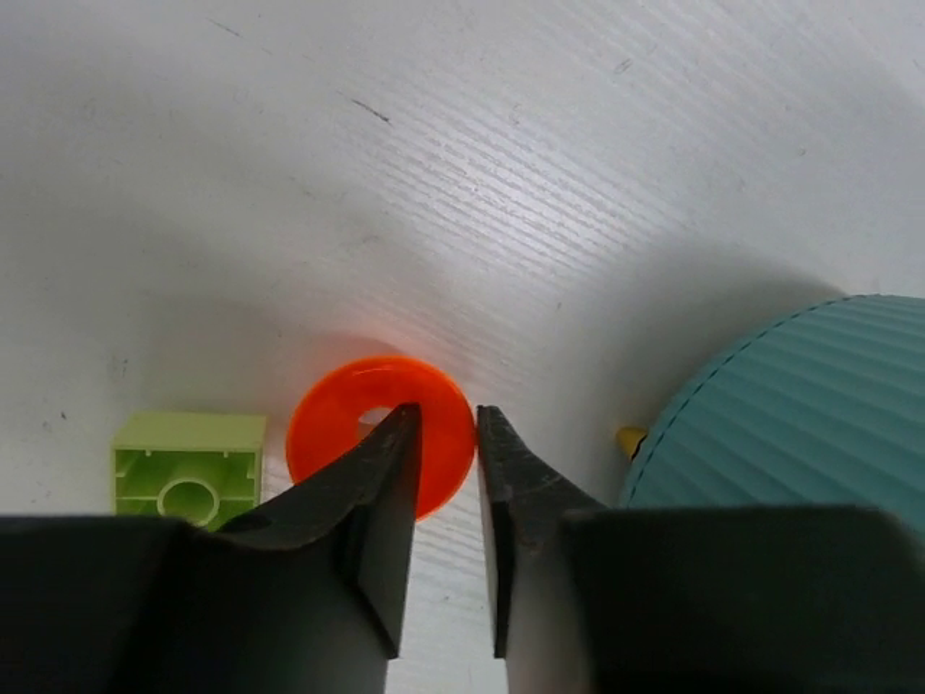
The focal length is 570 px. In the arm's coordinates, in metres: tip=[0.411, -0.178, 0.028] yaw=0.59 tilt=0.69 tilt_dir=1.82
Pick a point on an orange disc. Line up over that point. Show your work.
Orange disc: at (362, 386)
Going straight down, the gripper lands at: (444, 416)
Gap right in the picture: about -0.021 m
Gap up in the picture: about 0.010 m
Picture right, in the arm's axes = (cos(yaw), sin(yaw)) = (cos(0.59), sin(0.59)) = (0.831, 0.556)
Picture up, in the arm's axes = (-sin(yaw), cos(yaw)) = (-0.556, 0.831)
Move = gap right * picture right + gap up * picture up = -0.021 * (0.831, 0.556) + 0.010 * (-0.556, 0.831) = (-0.023, -0.003) m
Goal = tip + move = (0.411, -0.178) + (-0.023, -0.003) = (0.388, -0.181) m
Distance to move = sqrt((-0.023)^2 + (-0.003)^2) = 0.023 m
Lined up to begin with (within 0.02 m)? 0.023 >= 0.02, so no
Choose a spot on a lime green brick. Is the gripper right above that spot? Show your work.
Lime green brick: at (188, 466)
Going straight down, the gripper lands at: (444, 416)
Gap right in the picture: about -0.062 m
Gap up in the picture: about -0.004 m
Picture right, in the arm's axes = (cos(yaw), sin(yaw)) = (cos(0.59), sin(0.59)) = (0.831, 0.556)
Picture up, in the arm's axes = (-sin(yaw), cos(yaw)) = (-0.556, 0.831)
Move = gap right * picture right + gap up * picture up = -0.062 * (0.831, 0.556) + (-0.004) * (-0.556, 0.831) = (-0.049, -0.038) m
Goal = tip + move = (0.411, -0.178) + (-0.049, -0.038) = (0.362, -0.216) m
Distance to move = sqrt((-0.049)^2 + (-0.038)^2) = 0.062 m
Lined up (within 0.02 m)? 0.062 >= 0.02, so no
